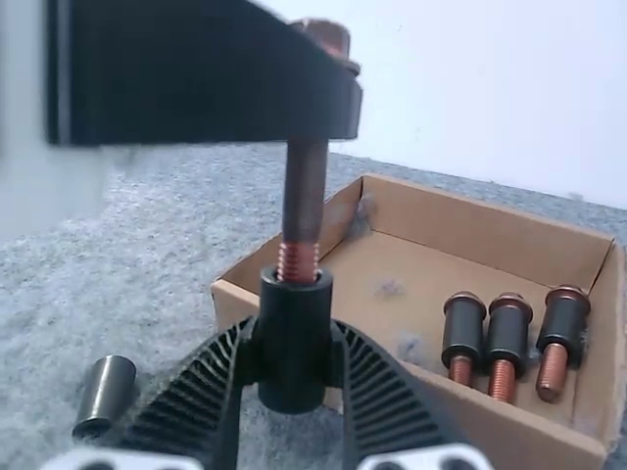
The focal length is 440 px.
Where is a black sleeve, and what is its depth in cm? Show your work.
Position in the image: (295, 334)
Opposite edges: (252, 339), (332, 343)
Size in the image = sqrt((332 - 252)^2 + (343 - 339)^2) = 80 px
Actual size ≈ 2.1 cm
Distance from the camera = focal length * actual size / size in the image = 440 * 2.1 / 80 = 11.6 cm
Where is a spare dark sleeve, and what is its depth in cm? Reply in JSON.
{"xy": [103, 395], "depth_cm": 17.9}
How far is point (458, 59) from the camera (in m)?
0.361
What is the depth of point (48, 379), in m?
0.195
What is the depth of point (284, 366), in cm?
11.2
